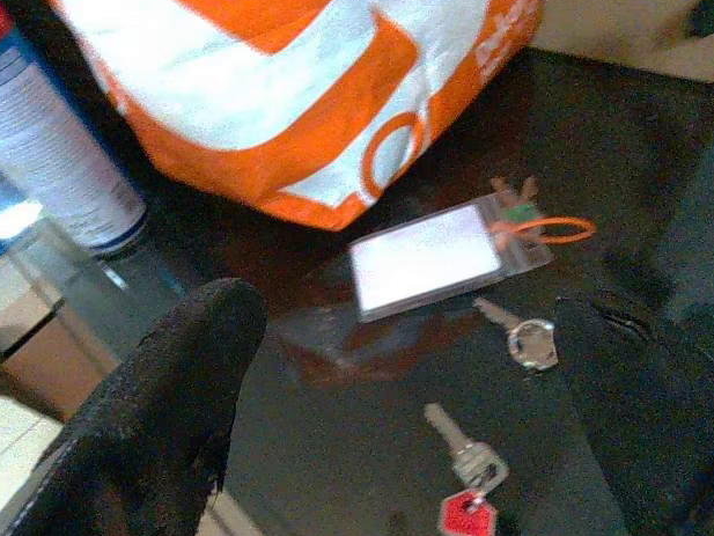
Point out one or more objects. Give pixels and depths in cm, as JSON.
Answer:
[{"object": "red tag", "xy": [468, 520], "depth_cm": 19.6}, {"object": "white card holder", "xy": [428, 257], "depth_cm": 27.6}, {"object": "silver key", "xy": [517, 333], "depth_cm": 24.1}]

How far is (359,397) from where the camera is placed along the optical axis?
9.54 inches

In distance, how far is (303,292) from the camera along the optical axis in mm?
286

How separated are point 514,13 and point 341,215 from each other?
17.6cm

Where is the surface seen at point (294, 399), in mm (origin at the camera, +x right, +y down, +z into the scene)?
(-33, 69, 249)

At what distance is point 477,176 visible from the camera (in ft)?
1.028

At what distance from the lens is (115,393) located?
2.46 inches

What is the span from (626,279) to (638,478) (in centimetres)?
20.8

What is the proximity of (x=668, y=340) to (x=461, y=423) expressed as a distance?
16.3cm

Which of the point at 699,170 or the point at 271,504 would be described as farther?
the point at 699,170

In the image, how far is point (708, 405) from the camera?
0.203 ft

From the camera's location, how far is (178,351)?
0.070 m

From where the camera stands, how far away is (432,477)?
213mm

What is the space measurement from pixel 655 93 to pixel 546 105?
0.074 m

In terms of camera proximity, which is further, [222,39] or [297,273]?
[297,273]

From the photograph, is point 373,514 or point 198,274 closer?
point 373,514

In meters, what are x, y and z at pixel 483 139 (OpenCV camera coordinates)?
(0.089, -0.090, 0.332)

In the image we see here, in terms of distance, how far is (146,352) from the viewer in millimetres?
70
